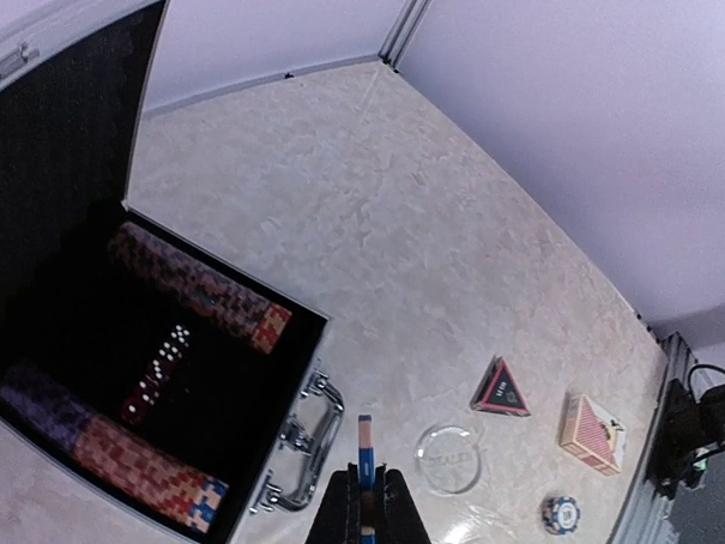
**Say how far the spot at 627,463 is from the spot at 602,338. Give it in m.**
Just about 0.174 metres.

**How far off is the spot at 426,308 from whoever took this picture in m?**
About 0.424 metres from the camera.

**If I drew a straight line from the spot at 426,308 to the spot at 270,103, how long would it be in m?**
Straight line: 0.322 metres.

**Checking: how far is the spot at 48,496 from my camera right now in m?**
I'd say 0.211 metres.

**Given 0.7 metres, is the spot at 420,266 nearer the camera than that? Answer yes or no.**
Yes

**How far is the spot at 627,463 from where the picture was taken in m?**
About 0.416 metres.

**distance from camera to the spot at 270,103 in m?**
Roughly 0.507 metres.

